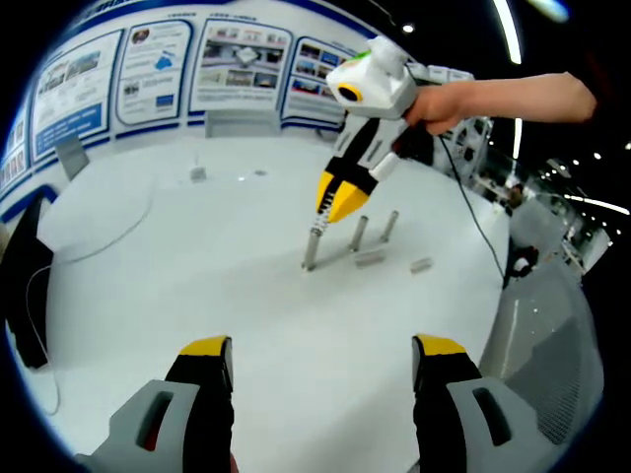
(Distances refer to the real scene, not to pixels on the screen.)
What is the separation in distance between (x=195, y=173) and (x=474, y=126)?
3.652 m

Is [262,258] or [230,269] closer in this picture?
[230,269]

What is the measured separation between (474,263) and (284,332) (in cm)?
42.7

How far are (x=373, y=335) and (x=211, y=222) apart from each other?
0.282m

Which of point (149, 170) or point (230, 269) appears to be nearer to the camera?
point (230, 269)

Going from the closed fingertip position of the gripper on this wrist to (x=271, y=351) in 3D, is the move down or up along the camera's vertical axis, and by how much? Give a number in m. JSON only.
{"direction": "down", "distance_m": 0.041}

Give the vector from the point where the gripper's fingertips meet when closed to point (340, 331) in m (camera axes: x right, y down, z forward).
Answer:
(0.019, 0.034, 0.085)

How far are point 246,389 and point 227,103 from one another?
2.233 m

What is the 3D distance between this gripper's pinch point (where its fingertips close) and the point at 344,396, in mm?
83

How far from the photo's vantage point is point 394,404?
139 millimetres

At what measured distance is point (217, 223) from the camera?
0.997ft

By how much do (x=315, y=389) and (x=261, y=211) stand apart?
11.58 inches

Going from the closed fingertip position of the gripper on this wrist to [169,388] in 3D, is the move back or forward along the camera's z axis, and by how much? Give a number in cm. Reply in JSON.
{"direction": "back", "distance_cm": 7.4}

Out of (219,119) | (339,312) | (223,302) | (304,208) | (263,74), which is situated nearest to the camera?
(223,302)

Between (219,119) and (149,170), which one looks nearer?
(149,170)

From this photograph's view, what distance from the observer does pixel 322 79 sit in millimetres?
1944

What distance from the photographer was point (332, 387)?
0.149m

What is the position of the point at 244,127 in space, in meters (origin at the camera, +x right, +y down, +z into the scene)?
(-0.390, -0.591, 0.924)

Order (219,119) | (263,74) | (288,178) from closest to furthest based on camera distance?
(288,178) → (219,119) → (263,74)

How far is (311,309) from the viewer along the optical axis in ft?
0.711

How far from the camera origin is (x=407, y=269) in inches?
12.16

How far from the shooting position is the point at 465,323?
23.0 centimetres

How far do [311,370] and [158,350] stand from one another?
14.5 cm

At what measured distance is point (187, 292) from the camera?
193 millimetres

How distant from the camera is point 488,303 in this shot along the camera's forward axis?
273 mm

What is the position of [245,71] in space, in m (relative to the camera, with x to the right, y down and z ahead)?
(-0.714, -1.664, 1.453)

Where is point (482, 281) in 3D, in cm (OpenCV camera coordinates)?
(33.2, 8.1, 32.4)
